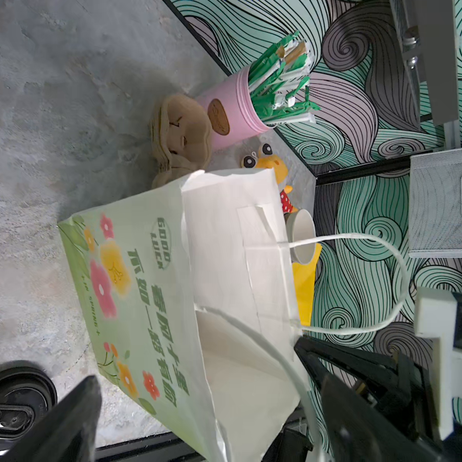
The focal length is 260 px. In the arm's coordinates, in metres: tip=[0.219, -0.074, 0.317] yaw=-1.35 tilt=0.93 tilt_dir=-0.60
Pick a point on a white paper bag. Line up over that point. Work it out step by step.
White paper bag: at (135, 287)
Going straight down, the gripper lands at: (28, 306)
Gap right in the picture ≈ 0.038 m
Gap up in the picture ≈ 0.026 m
Picture right, in the arm's axes = (cos(yaw), sin(yaw)) = (cos(-1.35), sin(-1.35)) = (0.219, -0.976)
Picture up, in the arm's axes = (-sin(yaw), cos(yaw)) = (0.976, 0.219)
Move = gap right × picture right + gap up × picture up = 0.038 × (0.219, -0.976) + 0.026 × (0.976, 0.219) = (0.034, -0.031) m
New position = tip + move = (0.219, -0.074) + (0.034, -0.031) = (0.253, -0.105) m
Length of the move = √(0.034² + (-0.031)²) = 0.046 m
Lined up to begin with (within 0.02 m)? 0.046 ≥ 0.02, so no
